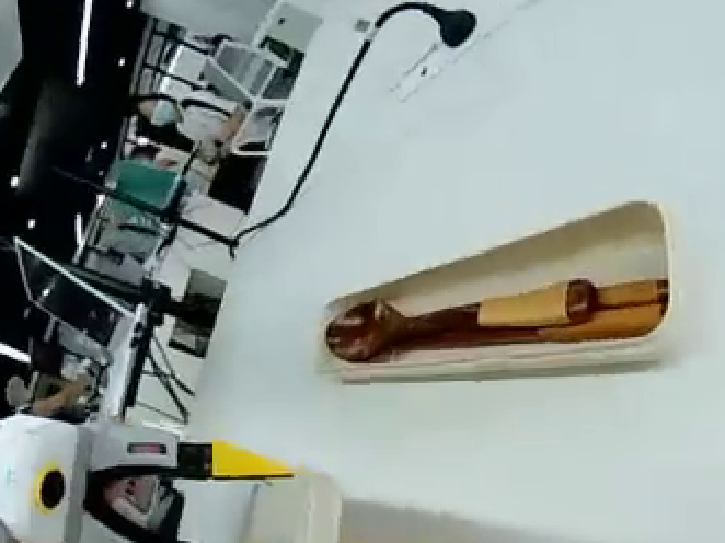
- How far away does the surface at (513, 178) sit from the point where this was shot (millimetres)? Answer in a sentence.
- Along the camera's viewing axis, the surface at (513, 178) is 244 millimetres out.
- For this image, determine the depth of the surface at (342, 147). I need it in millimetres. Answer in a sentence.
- Looking through the camera, the surface at (342, 147) is about 506 millimetres away.
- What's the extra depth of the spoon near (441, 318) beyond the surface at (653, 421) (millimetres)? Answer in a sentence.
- Relative to the camera, the spoon near (441, 318) is deeper than the surface at (653, 421) by 90 millimetres.
